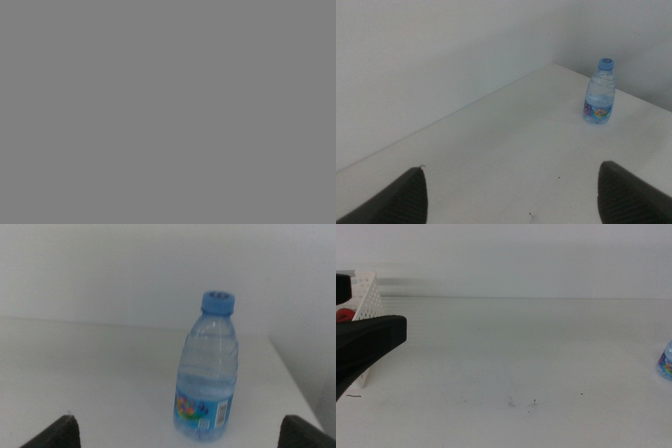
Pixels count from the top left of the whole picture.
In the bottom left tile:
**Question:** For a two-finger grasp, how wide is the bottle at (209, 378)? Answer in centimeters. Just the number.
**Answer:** 6

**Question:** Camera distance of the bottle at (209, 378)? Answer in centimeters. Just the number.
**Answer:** 33

